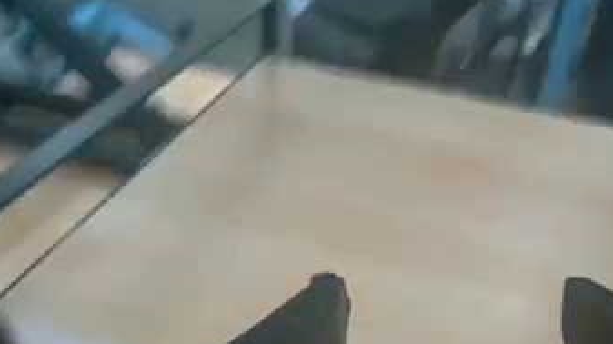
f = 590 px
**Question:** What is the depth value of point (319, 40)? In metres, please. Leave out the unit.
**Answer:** 0.343

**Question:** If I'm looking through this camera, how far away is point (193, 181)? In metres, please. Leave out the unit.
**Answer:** 0.235

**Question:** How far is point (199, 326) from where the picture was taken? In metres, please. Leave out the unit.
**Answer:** 0.177

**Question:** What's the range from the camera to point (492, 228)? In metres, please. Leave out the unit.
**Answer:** 0.208

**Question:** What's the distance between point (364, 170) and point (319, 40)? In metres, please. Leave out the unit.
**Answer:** 0.127

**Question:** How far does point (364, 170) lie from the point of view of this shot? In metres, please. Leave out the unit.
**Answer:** 0.240

